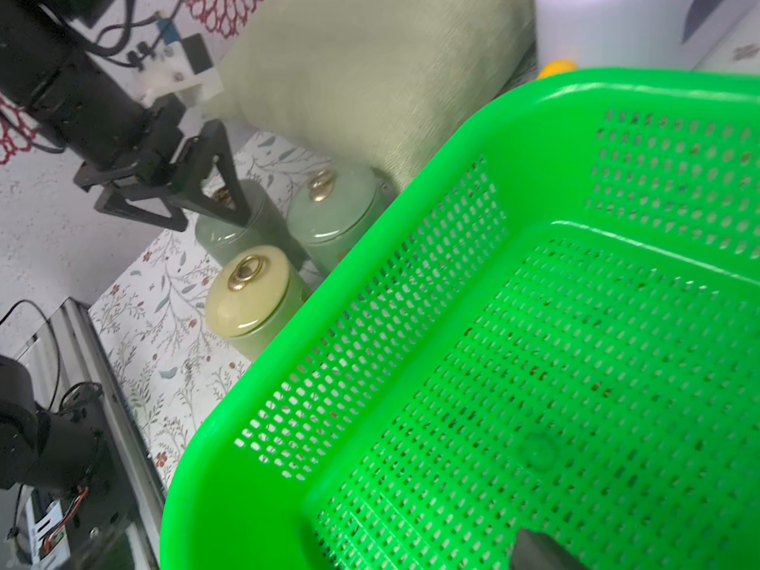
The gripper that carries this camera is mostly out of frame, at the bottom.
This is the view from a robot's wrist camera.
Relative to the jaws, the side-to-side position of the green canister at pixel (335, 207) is 9 mm to the right.
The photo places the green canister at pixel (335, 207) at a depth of 320 mm.
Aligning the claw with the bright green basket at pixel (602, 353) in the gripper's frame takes 177 mm to the right and 45 mm down.
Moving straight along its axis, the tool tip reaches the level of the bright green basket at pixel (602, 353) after 165 mm.
